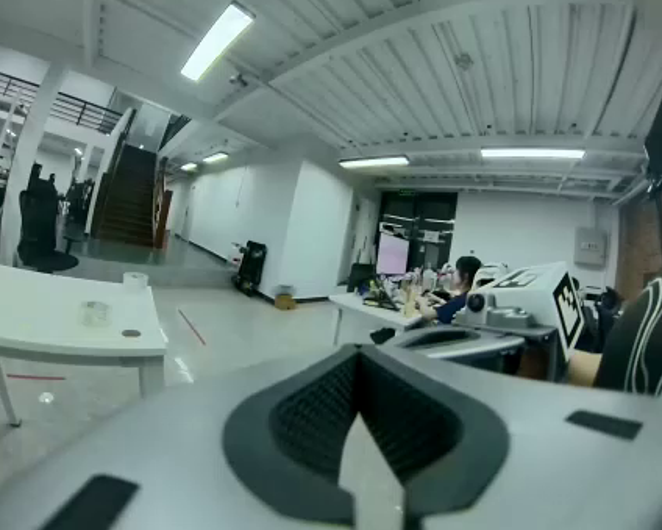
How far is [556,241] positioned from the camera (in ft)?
9.324

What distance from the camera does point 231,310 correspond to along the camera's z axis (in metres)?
3.061

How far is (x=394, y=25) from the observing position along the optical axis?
1.055 metres

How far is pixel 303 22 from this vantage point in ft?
4.250

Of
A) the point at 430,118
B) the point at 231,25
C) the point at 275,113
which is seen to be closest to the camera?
the point at 231,25

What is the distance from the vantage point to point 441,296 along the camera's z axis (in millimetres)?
2044

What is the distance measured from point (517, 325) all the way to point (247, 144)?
5125mm

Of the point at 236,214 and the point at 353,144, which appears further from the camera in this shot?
the point at 236,214

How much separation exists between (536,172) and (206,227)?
642.1 centimetres

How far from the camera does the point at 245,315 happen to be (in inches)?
118.73

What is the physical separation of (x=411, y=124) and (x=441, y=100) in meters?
0.619

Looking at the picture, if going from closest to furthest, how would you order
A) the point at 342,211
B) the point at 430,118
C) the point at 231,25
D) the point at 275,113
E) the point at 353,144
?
the point at 231,25 < the point at 430,118 < the point at 275,113 < the point at 353,144 < the point at 342,211

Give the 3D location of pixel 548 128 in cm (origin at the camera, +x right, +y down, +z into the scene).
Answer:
(241.9, -145.5, 168.9)

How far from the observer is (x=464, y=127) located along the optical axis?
224.6 centimetres

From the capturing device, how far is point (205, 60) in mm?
1428

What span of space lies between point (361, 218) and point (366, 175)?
0.873 metres

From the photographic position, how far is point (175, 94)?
252.6cm

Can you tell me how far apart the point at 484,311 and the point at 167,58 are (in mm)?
3546

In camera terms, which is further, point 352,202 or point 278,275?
point 352,202

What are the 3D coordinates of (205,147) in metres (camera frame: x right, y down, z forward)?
(-2.897, -2.525, 4.636)

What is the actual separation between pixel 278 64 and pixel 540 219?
444.3 cm

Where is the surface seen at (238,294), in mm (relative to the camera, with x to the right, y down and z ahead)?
(-1479, 491, 3723)

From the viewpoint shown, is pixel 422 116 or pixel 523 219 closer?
pixel 422 116
